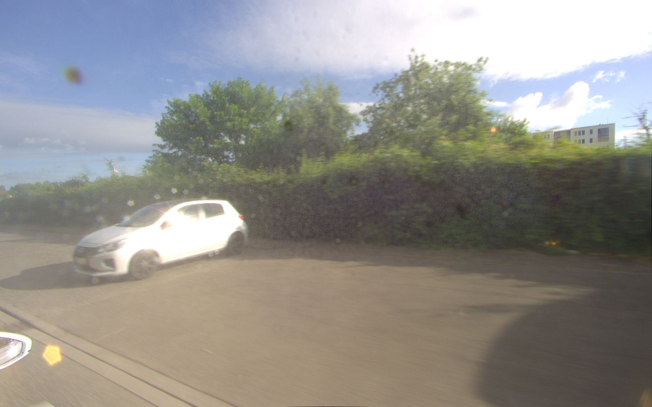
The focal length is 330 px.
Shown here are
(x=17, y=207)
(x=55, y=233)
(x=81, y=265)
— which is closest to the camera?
(x=81, y=265)

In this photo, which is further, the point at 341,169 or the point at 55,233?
the point at 55,233

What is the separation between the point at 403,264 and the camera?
6639mm

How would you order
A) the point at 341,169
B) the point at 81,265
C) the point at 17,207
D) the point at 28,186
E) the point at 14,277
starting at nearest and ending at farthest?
the point at 81,265 < the point at 14,277 < the point at 341,169 < the point at 17,207 < the point at 28,186

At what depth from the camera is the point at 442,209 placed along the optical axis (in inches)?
322

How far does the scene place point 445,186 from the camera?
27.4ft

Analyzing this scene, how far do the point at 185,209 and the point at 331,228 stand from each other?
4036 mm

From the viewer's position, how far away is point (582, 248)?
22.2ft

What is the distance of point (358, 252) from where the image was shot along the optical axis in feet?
26.5

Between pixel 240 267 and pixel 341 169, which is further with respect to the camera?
pixel 341 169

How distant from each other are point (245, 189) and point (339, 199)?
371 centimetres

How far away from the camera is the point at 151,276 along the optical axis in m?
6.85

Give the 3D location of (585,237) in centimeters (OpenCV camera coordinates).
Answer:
(519, 54, 668)

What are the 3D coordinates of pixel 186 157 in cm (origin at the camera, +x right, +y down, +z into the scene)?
(-937, -334, 2226)

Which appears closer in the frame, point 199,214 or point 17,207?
point 199,214

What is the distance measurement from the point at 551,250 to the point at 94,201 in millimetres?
21020

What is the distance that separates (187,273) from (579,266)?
743 centimetres

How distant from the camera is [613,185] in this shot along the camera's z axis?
6.61 metres

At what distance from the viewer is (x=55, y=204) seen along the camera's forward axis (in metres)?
21.2

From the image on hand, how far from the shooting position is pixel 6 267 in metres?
8.49

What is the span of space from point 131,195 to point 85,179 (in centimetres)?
834

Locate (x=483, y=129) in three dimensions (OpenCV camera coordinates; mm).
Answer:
(5095, -2504, 10841)

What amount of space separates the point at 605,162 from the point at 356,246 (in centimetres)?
559
